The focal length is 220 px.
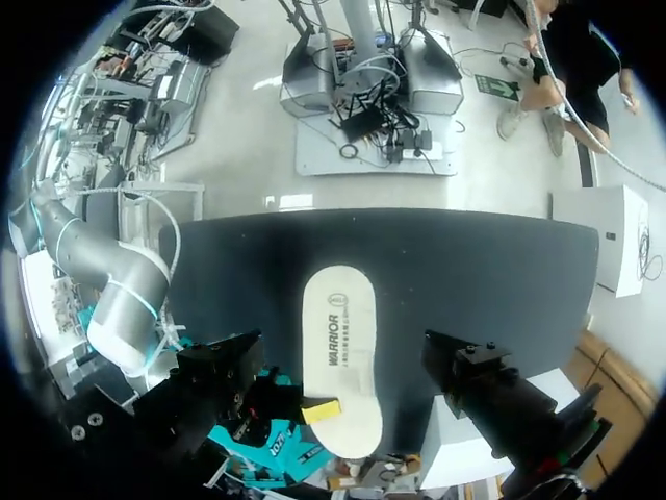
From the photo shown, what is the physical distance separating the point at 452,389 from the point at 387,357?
1.160 feet

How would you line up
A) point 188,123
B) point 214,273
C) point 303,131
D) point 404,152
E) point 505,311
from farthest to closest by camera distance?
point 188,123 → point 303,131 → point 404,152 → point 214,273 → point 505,311

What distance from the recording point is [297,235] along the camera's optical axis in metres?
0.39

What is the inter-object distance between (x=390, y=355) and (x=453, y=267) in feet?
0.67

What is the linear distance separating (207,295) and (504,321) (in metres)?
0.66

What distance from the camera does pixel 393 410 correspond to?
1.386 feet

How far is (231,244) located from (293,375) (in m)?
0.33

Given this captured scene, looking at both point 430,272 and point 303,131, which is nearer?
point 430,272

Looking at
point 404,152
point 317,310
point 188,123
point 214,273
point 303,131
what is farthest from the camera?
point 188,123

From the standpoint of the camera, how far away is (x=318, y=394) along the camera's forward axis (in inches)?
7.67

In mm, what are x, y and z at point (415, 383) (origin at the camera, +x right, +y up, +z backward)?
(150, -263, -396)

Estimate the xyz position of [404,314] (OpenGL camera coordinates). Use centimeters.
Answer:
(10.5, -9.6, -37.2)

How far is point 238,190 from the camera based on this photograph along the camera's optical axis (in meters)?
1.19

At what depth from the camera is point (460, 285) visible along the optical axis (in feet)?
1.12

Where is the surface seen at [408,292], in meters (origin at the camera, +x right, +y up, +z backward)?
(0.108, -0.056, -0.363)

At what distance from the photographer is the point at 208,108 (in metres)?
1.13

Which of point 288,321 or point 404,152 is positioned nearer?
point 288,321

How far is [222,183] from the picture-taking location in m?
1.21

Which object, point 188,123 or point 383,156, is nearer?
point 383,156

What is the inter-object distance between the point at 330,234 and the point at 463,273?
0.24 m

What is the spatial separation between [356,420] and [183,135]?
6.243ft

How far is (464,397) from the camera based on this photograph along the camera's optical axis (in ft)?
0.21

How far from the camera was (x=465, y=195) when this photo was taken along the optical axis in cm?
94.6
